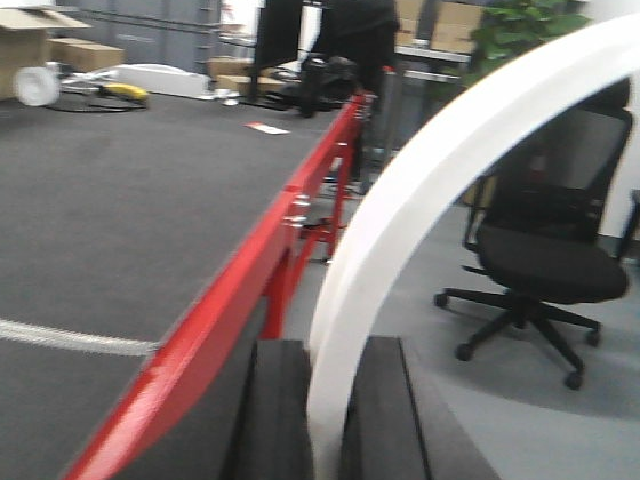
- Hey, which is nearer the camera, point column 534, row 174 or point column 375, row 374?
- Point column 375, row 374, it seems.
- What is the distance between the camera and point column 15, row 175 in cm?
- 114.9 centimeters.
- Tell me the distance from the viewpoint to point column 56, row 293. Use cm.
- 69.9 centimeters from the camera.
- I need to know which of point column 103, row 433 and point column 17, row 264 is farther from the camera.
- My answer is point column 17, row 264.
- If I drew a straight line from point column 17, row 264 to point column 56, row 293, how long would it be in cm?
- Roughly 9.9 centimeters in a straight line.
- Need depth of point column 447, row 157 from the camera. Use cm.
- About 8.9 centimeters.
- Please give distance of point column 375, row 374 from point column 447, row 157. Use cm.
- Roughly 3.8 centimeters.
